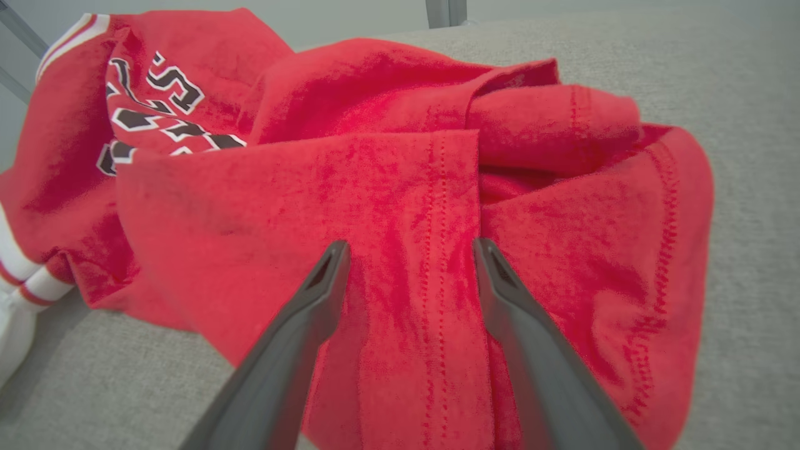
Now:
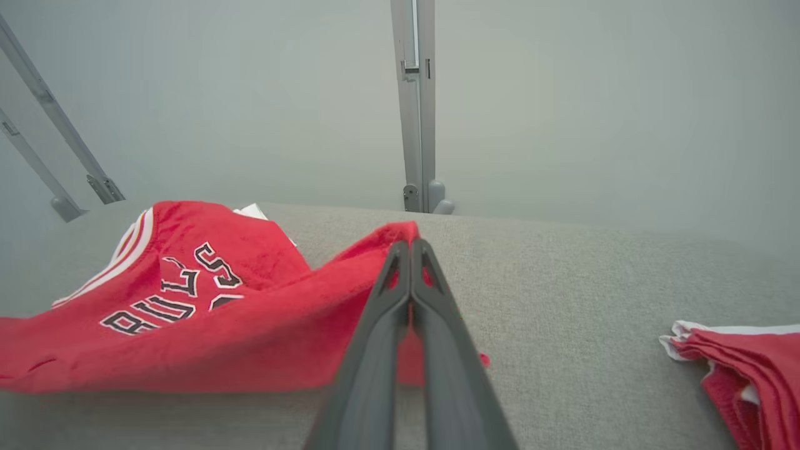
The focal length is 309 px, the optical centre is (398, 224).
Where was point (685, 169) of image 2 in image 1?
out of view
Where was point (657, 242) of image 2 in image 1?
out of view
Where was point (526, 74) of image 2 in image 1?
out of view
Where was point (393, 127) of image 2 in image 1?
out of view
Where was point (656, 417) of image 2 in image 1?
out of view
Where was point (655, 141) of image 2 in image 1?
out of view
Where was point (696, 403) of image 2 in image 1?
out of view
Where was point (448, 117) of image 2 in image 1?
out of view
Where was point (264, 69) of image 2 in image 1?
out of view
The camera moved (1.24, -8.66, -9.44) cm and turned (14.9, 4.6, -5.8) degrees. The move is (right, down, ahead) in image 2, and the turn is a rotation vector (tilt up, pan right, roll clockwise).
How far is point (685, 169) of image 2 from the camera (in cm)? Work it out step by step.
In image 1: out of view, so can't triangulate
Depth ≈ 59.1 cm
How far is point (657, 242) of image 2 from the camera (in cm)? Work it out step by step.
In image 1: out of view, so can't triangulate
Depth ≈ 35.8 cm
